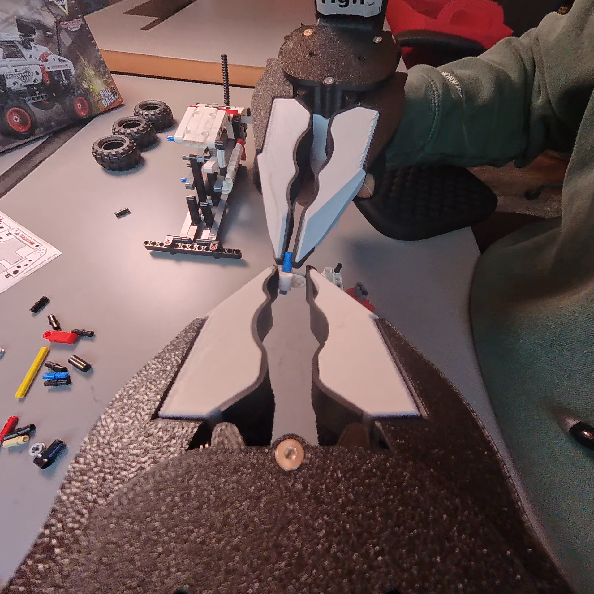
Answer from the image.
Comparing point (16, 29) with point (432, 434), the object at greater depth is point (16, 29).
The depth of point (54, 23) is 33.3 cm.
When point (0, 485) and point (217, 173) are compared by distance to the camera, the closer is point (0, 485).
